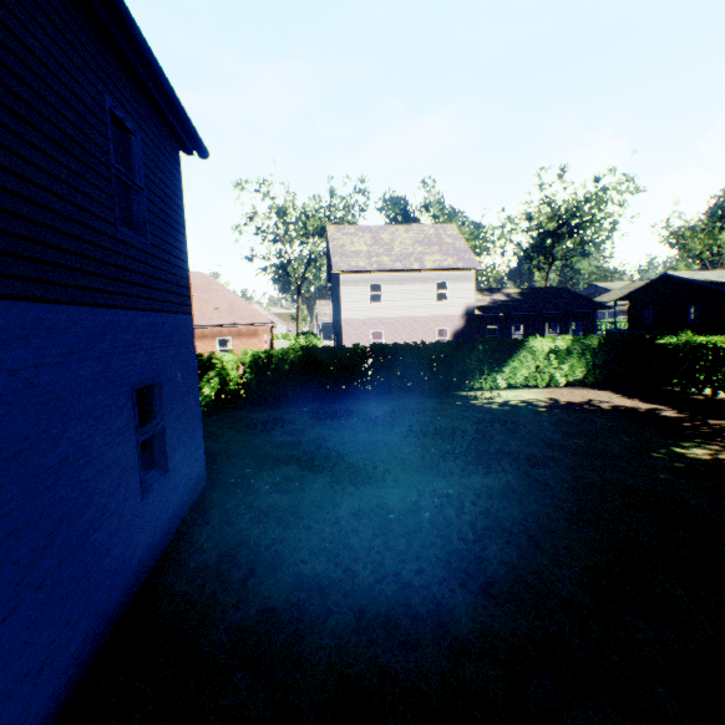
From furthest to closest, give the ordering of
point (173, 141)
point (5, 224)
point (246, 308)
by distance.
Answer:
1. point (246, 308)
2. point (173, 141)
3. point (5, 224)

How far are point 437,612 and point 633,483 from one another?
208 inches

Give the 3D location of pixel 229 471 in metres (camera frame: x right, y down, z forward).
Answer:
(-2.99, 2.46, 8.99)

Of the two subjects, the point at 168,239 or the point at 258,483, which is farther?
the point at 258,483

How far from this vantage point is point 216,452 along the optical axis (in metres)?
10.4

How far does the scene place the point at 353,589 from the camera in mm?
4857

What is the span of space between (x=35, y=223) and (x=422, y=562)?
564cm

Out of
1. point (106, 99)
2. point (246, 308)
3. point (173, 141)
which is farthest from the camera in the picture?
point (246, 308)

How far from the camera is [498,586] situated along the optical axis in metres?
4.83

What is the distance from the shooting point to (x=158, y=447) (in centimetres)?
610

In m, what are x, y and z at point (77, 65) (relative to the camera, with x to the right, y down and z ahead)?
(-3.01, -3.15, 4.18)

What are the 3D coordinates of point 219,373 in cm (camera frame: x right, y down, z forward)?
(-570, 42, 1590)

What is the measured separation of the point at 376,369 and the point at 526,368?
253 inches

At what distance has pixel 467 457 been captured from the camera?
9280mm

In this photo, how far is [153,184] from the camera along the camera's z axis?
244 inches

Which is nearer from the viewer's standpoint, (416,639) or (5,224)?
(5,224)

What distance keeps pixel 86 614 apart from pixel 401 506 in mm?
4588

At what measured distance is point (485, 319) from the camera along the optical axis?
30.7 m

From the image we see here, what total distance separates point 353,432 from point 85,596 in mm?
8246

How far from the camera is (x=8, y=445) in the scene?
2.97 metres

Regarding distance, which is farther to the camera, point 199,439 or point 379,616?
point 199,439

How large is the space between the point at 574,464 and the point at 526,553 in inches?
156

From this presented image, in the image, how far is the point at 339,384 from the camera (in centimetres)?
1695
